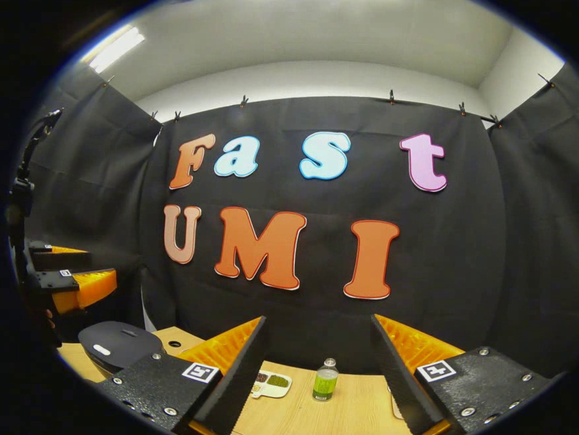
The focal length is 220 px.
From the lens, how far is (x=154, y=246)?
989 millimetres

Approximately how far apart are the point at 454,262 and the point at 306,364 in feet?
2.38

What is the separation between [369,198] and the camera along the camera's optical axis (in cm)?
72.9

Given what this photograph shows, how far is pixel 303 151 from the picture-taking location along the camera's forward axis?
843 millimetres

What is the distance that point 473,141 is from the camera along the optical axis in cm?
65.5

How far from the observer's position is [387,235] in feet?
2.24

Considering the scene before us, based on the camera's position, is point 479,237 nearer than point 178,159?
Yes

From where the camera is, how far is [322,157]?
2.669 feet

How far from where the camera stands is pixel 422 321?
56.9cm

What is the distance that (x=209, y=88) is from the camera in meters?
1.47

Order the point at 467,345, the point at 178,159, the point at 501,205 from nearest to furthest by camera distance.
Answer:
the point at 467,345 < the point at 501,205 < the point at 178,159

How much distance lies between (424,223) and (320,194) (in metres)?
0.41

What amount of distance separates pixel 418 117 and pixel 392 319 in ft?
3.22

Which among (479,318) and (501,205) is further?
(501,205)

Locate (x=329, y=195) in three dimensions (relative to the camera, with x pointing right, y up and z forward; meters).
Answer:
(0.148, 0.092, 0.773)

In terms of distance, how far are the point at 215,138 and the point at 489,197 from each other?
4.356 feet

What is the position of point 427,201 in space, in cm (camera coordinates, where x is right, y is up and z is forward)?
(50.2, 7.1, 66.5)

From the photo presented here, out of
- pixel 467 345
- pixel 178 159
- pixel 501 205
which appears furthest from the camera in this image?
pixel 178 159

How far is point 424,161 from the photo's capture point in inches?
27.69

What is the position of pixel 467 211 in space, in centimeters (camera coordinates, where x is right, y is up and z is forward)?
(67.2, 3.3, 60.8)

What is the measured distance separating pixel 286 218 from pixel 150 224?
81.2 centimetres

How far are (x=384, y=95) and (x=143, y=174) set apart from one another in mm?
1632

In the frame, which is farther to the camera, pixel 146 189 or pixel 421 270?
pixel 146 189
